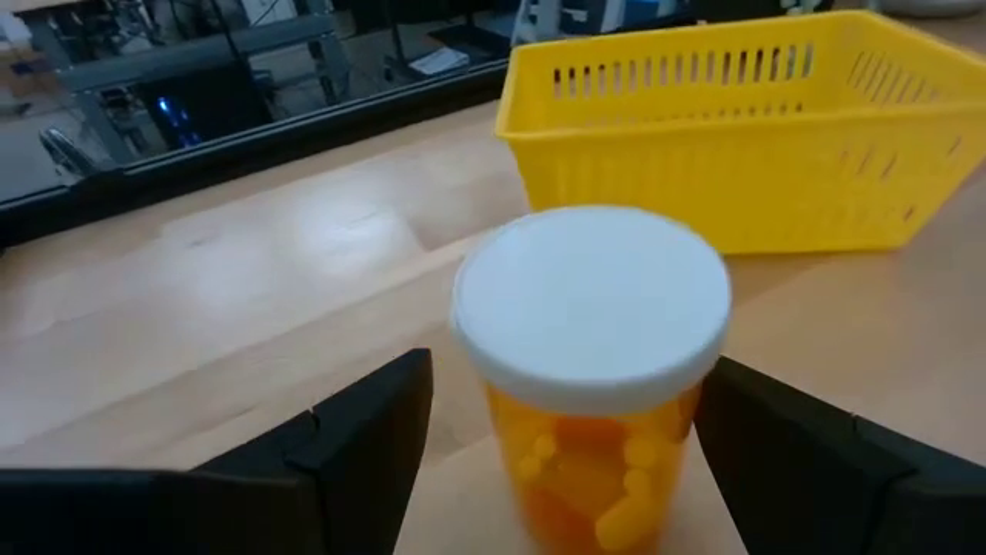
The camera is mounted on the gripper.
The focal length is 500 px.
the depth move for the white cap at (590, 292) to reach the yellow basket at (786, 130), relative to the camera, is farther
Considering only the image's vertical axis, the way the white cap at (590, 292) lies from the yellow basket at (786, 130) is down.
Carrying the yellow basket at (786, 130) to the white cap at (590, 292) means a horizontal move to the left in the frame.
